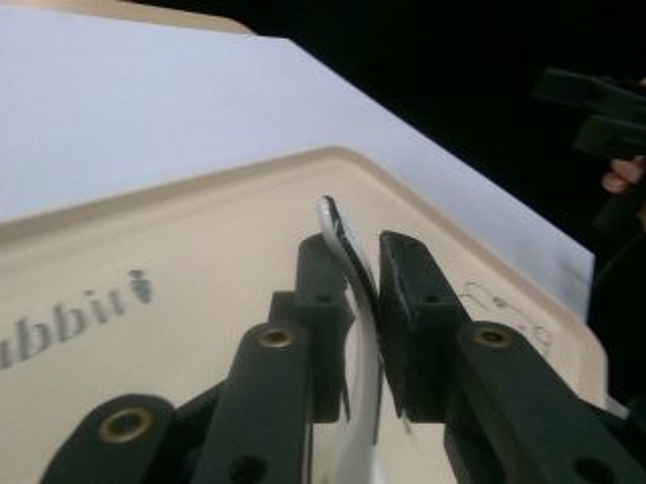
Let me know whether pixel (x=144, y=289) is farther from the camera than 13 cm. (yes/no)

yes

Which is farther out, pixel (x=638, y=146) or pixel (x=15, y=416)?

pixel (x=638, y=146)

Need depth of pixel (x=624, y=186) from the camera.

34 cm

Need depth of pixel (x=529, y=255) from the camera.

42 cm

Distance between pixel (x=638, y=146) and pixel (x=15, y=416) please

34 cm

